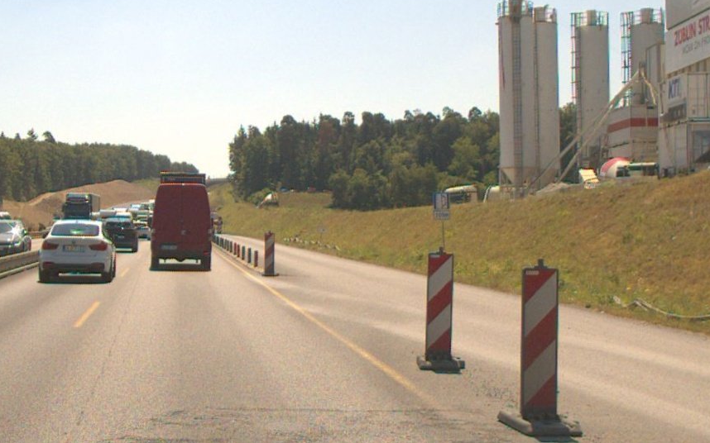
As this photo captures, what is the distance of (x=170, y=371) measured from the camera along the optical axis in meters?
13.6

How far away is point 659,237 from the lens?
3693 cm

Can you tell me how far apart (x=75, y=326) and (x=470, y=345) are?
5736 millimetres

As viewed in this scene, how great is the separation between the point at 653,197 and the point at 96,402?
112 feet

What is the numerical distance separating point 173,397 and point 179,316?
9611 mm

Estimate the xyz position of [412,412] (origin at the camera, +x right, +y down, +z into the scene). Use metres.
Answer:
(0.47, 1.51, 11.14)

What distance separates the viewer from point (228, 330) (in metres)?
18.8

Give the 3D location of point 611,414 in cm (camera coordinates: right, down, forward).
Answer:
(208, 151, 1128)

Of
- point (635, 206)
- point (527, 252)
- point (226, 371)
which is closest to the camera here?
point (226, 371)

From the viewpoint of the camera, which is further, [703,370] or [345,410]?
[703,370]

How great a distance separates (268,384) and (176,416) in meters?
2.17

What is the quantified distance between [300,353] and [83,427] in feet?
20.4

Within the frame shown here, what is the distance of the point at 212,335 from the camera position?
1801 centimetres

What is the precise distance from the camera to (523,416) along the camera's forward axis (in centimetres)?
1046

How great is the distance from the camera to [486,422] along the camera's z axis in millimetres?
10630

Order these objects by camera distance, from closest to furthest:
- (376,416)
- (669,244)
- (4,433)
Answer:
(4,433)
(376,416)
(669,244)

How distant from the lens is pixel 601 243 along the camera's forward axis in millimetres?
40931

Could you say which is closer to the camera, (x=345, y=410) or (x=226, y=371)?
(x=345, y=410)

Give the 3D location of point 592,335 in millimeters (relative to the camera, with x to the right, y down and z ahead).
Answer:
(3360, 1548, 19609)

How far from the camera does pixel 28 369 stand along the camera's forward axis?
13765mm

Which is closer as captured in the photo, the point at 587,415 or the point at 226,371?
the point at 587,415

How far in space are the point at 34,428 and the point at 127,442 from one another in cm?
90

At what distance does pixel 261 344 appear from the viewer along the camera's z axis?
55.6 ft
